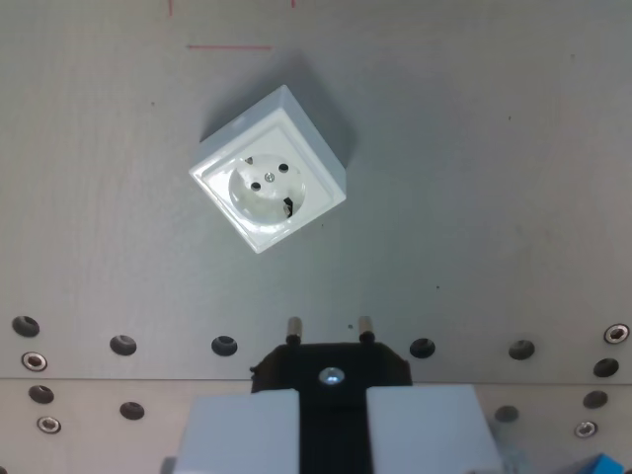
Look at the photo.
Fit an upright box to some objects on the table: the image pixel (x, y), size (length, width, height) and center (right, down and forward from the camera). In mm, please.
1. white power socket: [271, 172], [62, 62, 52], [-24, -41, 334] mm

